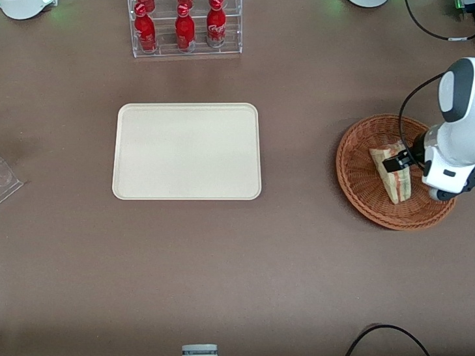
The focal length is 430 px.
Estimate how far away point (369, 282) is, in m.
0.979
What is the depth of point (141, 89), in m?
1.201
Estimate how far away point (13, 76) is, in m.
1.231
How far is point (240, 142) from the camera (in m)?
1.120
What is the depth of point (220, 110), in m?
1.156
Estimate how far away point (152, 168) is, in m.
1.105
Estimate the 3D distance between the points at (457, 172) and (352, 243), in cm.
34.1
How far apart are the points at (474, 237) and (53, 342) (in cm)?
99.9
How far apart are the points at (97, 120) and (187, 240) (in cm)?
40.5
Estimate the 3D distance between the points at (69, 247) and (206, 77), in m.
0.573
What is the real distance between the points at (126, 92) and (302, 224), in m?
0.586
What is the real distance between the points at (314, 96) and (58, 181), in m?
0.713
